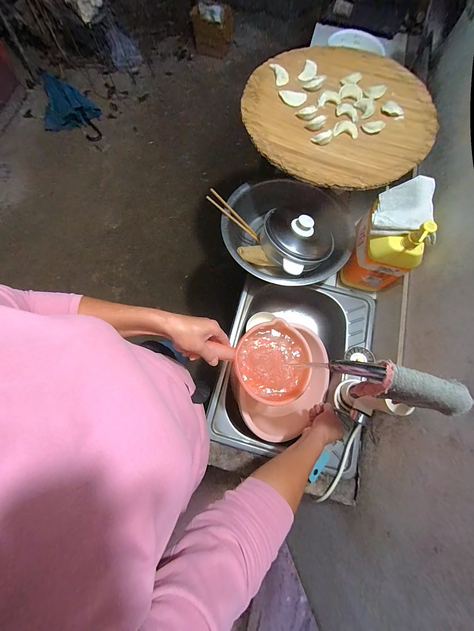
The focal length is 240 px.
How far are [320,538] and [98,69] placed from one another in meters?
3.022

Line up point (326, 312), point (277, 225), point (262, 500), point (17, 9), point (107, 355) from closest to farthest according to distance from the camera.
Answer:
point (107, 355), point (262, 500), point (277, 225), point (326, 312), point (17, 9)

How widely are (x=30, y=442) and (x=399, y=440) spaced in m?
0.654

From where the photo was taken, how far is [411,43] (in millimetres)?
1176

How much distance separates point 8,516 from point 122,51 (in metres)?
2.634

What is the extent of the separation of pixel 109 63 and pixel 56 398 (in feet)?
8.615

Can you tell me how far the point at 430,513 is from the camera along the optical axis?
417mm

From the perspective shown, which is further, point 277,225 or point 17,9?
point 17,9

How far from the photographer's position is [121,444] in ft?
0.698

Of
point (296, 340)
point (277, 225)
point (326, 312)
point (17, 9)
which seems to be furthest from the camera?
point (17, 9)

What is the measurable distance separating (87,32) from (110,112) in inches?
16.12

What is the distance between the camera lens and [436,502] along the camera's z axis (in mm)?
411

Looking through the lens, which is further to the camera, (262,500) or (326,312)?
(326,312)

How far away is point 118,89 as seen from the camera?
1.858m

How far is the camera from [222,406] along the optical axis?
66.1 cm

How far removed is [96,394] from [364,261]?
0.649 m

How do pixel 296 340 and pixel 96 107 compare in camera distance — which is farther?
pixel 96 107

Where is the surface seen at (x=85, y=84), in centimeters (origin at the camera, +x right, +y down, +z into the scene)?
(-119.9, -183.0, 187.8)

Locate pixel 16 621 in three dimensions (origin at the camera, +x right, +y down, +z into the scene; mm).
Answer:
(-111, 155, 120)

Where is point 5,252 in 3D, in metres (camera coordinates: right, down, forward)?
(-1.534, -0.421, 1.576)

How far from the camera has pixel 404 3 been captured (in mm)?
1083

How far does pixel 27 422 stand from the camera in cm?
17.4
